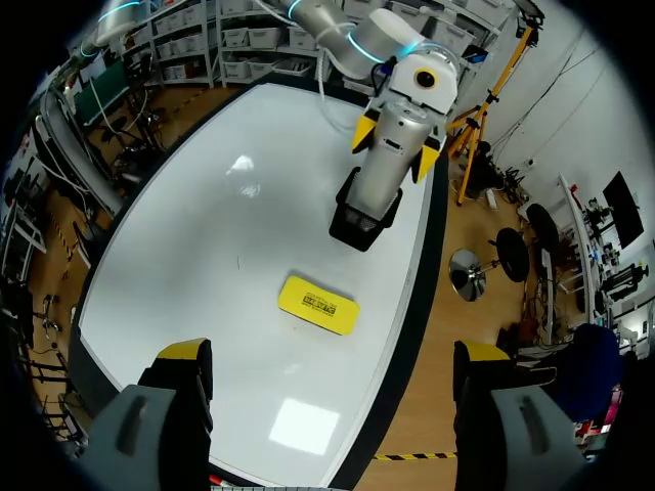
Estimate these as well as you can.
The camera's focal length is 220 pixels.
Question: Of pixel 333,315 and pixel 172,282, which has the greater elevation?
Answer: Pixel 333,315 is higher.

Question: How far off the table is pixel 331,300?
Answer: Its height is 29mm.

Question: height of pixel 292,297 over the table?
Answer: Its height is 28mm.

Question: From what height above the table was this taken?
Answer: It's 319mm up.

